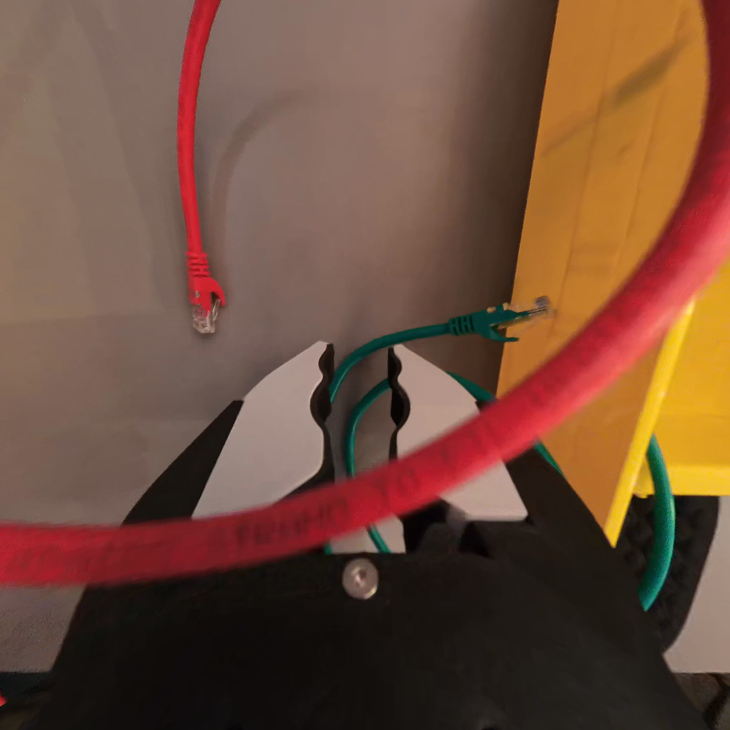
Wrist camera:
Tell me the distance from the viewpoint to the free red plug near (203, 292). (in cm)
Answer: 15.2 centimetres
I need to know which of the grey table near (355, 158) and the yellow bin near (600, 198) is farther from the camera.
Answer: the grey table
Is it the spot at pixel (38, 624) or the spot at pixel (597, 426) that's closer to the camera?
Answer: the spot at pixel (597, 426)
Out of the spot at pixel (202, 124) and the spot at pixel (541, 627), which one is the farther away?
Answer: the spot at pixel (202, 124)
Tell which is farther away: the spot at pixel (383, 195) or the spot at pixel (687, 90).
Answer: the spot at pixel (383, 195)
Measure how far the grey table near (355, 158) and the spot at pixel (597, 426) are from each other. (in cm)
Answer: 15.0 centimetres
